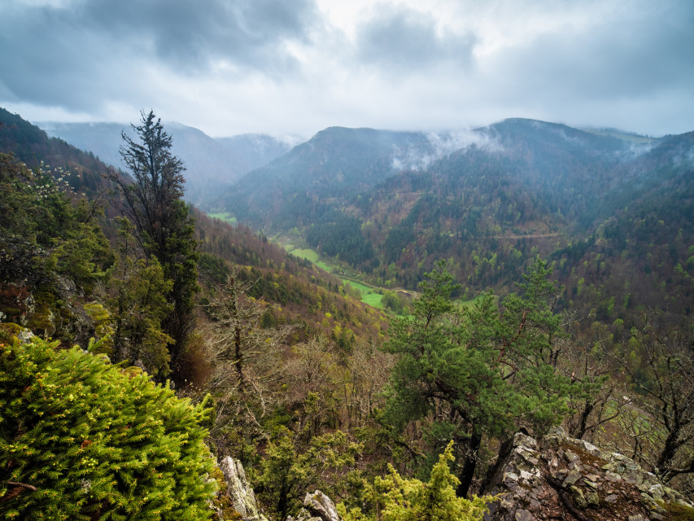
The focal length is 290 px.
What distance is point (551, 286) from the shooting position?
45.9 feet

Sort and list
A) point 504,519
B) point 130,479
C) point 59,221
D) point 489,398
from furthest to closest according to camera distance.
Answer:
point 59,221, point 489,398, point 504,519, point 130,479

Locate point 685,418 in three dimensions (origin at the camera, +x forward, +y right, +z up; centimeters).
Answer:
(1301, 1445, -679)

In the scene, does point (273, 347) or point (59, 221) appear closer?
point (273, 347)

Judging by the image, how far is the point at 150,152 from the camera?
14988mm

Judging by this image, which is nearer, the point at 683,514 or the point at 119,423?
the point at 119,423

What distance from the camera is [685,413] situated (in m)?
14.3

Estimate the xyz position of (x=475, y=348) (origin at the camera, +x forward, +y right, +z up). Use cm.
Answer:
(1495, 643, -442)

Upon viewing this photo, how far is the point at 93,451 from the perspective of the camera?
347 cm

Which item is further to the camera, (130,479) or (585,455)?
(585,455)

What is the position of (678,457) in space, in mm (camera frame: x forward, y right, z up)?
(16970, 18510, -11010)

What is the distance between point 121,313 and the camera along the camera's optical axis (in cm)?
1269

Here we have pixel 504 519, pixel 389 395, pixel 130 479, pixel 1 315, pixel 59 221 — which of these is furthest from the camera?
pixel 59 221

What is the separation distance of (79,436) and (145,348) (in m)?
10.5

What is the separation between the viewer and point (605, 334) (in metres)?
80.9

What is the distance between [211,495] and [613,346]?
342 ft

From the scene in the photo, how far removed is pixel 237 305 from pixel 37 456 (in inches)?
400

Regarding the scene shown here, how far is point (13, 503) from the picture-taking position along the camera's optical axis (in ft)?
9.63

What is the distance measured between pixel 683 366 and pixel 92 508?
2000 cm

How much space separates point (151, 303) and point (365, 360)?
17303 mm

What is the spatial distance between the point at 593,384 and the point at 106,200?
2763cm

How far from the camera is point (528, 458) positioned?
11648mm

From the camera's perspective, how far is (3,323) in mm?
8011
